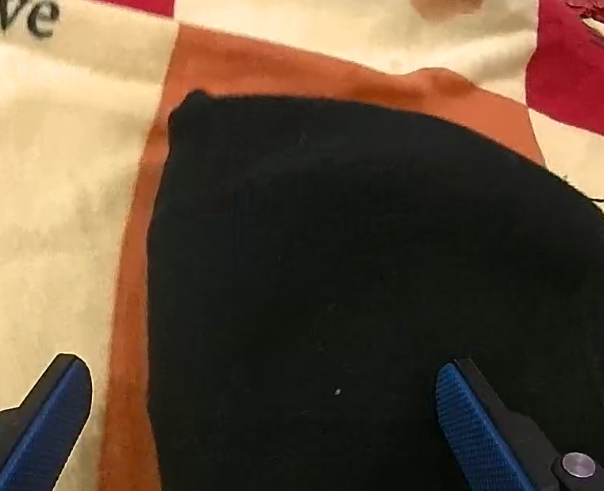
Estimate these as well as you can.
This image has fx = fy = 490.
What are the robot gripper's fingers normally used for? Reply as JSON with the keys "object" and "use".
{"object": "gripper fingers", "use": "grasping and holding things"}
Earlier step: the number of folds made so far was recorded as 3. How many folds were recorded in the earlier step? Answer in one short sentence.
The earlier step recorded 3 folds.
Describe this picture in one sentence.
A piece of black cloth lies on a cream, orange and red patterned fabric, with two blue-padded gripper fingers at the bottom of the view.
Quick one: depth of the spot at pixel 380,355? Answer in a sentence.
The spot at pixel 380,355 sits about 12.4 centimeters away.
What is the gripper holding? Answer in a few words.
Nothing visible between its fingers
